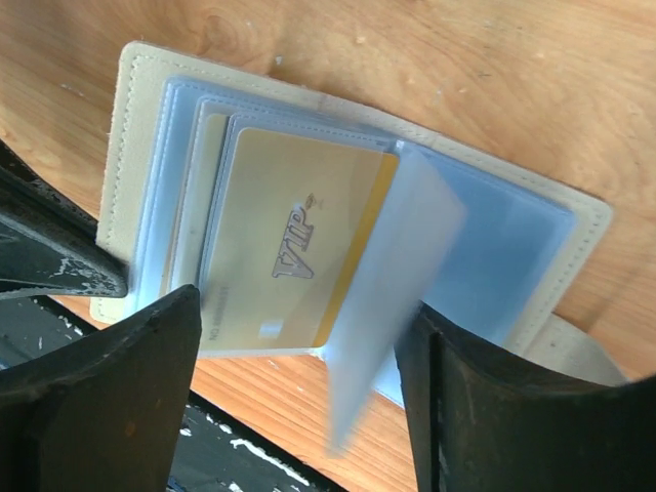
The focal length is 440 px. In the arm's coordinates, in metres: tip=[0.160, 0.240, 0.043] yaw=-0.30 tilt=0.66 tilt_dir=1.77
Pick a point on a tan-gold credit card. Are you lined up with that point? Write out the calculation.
Tan-gold credit card: at (306, 185)
Where the gripper would land if lowered straight down: (298, 294)
Error right in the picture ≈ 0.005 m
Error up in the picture ≈ 0.039 m
Picture right, in the arm's axes = (cos(yaw), sin(yaw)) = (cos(-0.30), sin(-0.30)) = (0.955, -0.296)
Picture up, in the arm's axes = (-sin(yaw), cos(yaw)) = (0.296, 0.955)
Move = error right × picture right + error up × picture up = 0.005 × (0.955, -0.296) + 0.039 × (0.296, 0.955) = (0.016, 0.036) m
New position = tip + move = (0.160, 0.240) + (0.016, 0.036) = (0.176, 0.276) m
Distance to move = √(0.016² + 0.036²) = 0.039 m
Lined up (within 0.02 m)? 0.039 ≥ 0.02, so no
